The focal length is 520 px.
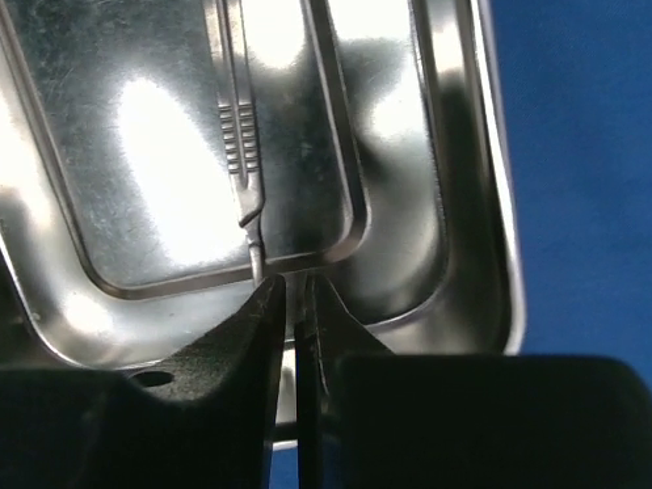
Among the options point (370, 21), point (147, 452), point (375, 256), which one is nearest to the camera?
point (147, 452)

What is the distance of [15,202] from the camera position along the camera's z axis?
0.153 meters

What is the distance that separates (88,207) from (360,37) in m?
0.095

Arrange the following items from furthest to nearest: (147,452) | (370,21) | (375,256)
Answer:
(375,256)
(370,21)
(147,452)

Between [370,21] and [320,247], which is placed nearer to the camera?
[370,21]

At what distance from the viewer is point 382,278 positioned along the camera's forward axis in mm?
160

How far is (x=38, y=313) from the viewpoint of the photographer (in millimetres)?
163

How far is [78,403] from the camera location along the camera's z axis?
1.32 inches

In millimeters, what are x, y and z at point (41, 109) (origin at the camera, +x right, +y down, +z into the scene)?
(-82, -39, 145)

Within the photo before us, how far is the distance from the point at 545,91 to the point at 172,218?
11.7 cm

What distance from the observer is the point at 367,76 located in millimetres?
142

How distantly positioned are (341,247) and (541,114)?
0.071 m

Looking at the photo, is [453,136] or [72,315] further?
[72,315]

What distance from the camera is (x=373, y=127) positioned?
14.6cm

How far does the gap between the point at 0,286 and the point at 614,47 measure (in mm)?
195

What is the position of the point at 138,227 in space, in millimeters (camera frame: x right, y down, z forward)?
(-58, -5, 157)

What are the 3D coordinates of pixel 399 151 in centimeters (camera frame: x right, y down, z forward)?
(2.1, -2.7, 14.8)

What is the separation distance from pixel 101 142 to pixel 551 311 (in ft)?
0.493

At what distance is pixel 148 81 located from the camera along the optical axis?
144 mm

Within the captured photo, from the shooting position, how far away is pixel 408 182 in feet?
0.493

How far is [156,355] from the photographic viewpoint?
0.169 meters

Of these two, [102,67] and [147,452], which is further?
[102,67]

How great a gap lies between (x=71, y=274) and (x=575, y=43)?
0.546 feet
